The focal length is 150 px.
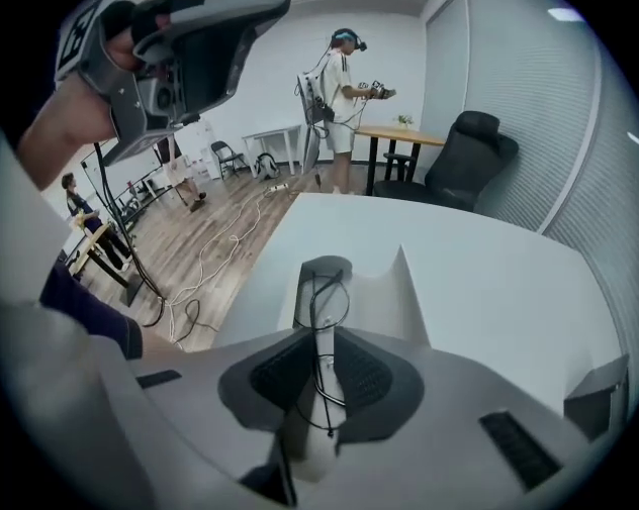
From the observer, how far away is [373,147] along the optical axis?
1285 millimetres

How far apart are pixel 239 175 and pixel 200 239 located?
1.78 metres

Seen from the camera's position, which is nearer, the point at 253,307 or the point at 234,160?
the point at 253,307

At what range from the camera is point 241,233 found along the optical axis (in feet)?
4.20

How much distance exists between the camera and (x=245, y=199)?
5.675 feet

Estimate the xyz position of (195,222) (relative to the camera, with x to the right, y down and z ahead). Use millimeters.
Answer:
(-1472, -385, 1521)

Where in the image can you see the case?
(384, 294)

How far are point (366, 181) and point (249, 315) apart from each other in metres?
2.25

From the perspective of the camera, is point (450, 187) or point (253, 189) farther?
point (253, 189)

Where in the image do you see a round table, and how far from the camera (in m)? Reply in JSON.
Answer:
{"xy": [400, 133], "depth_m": 1.014}

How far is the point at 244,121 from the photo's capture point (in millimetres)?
2071

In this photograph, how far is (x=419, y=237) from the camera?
0.845ft

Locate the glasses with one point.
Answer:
(321, 294)

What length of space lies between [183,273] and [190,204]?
1532mm

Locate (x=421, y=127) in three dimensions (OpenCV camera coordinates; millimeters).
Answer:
(1463, -1854, 1584)

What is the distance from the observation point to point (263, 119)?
6.728ft

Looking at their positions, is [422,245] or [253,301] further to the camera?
[422,245]

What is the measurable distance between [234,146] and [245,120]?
58.7 cm

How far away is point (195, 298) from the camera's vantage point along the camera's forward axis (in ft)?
2.86

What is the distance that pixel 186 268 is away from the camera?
106.3 cm
